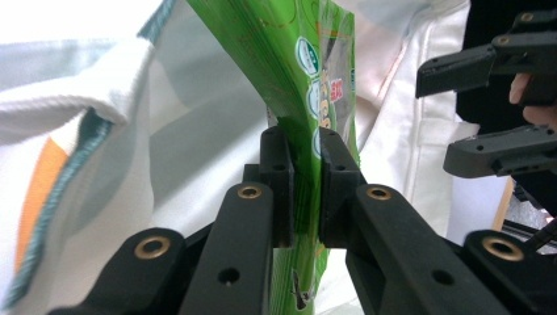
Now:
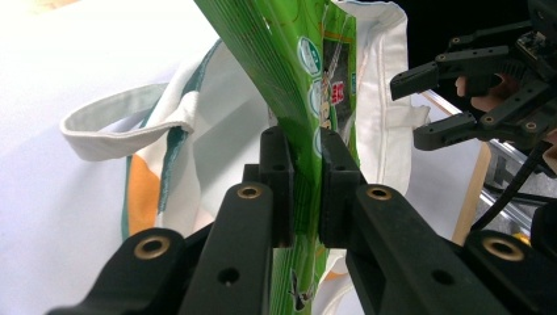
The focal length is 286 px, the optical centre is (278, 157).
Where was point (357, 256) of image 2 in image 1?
on the gripper
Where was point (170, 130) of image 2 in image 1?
[81, 112]
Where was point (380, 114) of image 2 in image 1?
[411, 125]
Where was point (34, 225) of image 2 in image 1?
out of view
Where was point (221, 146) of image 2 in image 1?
[200, 137]
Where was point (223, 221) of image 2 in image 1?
on the gripper
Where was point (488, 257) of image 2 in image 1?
on the gripper
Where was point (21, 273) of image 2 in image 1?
out of view
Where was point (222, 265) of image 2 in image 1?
on the gripper
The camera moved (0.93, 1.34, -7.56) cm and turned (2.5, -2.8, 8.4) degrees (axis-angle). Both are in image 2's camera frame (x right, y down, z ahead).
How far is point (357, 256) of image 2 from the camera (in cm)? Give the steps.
Match in image 1: it moves with the camera, so can't triangulate
Depth by eye ≈ 8.1 cm
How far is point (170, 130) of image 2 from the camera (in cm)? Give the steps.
Match in image 1: (81, 112)
Lens distortion: small
With the camera's turn undone = (81, 112) rotated by (-2.5, 2.8, -8.4) degrees = (98, 153)
Parallax in x = 98 - 170 = -72 px
Pixels from centre = 98 - 278 = -180 px
Depth = (focal length * move right - pixels from centre * move ahead) / parallax = (286 * 0.93 - (-180) * (-7.56)) / (-72) = (265.98 - 1360.8) / (-72) = -1094.82 / (-72) = 15.2 cm
